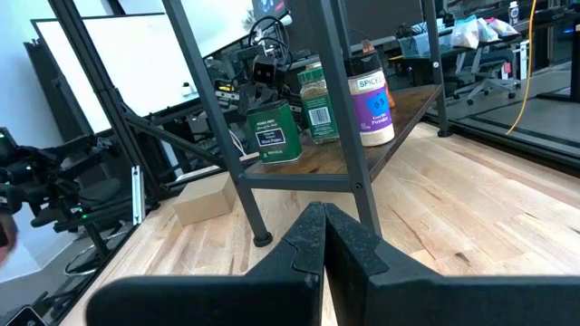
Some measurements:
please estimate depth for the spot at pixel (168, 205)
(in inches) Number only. 28.6
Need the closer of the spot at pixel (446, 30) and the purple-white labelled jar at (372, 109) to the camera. purple-white labelled jar at (372, 109)
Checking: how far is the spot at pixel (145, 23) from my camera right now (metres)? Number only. 2.858
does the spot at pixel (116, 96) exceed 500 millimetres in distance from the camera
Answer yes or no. Yes.
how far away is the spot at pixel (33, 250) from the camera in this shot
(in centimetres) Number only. 232.2
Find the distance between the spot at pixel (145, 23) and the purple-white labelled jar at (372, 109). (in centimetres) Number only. 324.2
